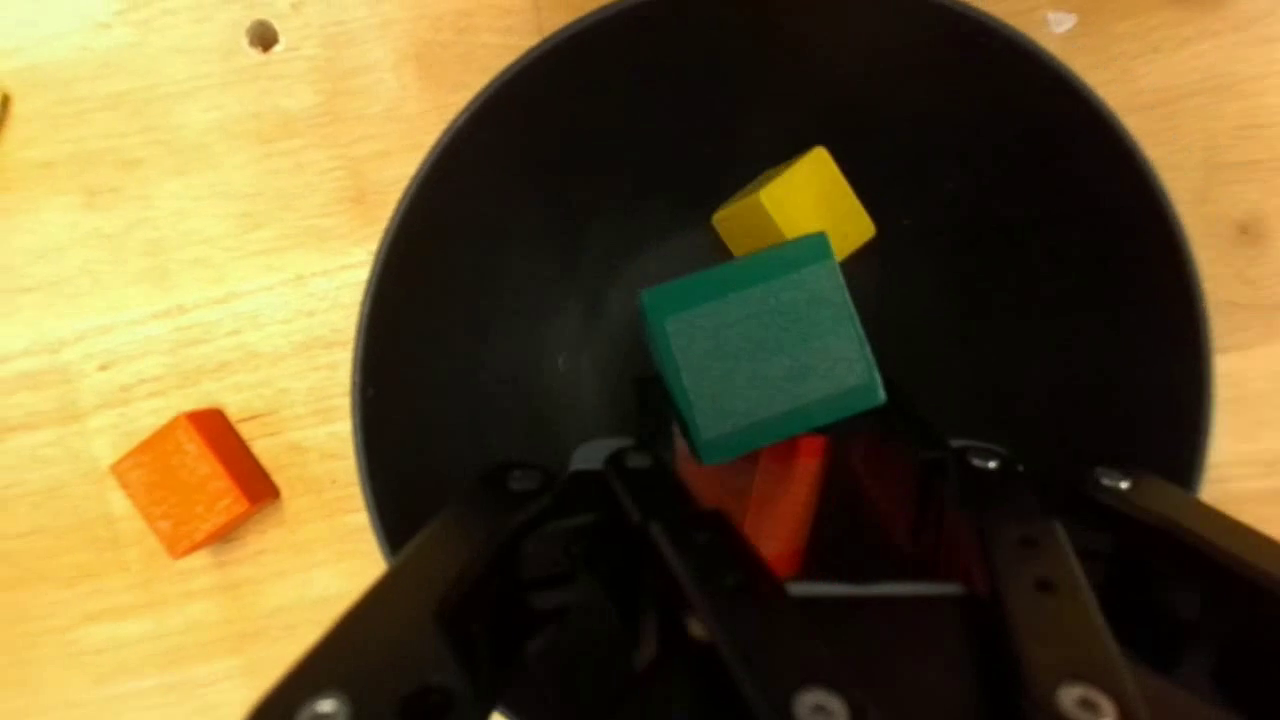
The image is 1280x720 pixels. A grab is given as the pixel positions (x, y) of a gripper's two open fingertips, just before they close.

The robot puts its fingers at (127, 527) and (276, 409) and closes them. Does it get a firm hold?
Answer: Yes

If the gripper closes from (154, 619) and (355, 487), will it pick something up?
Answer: No

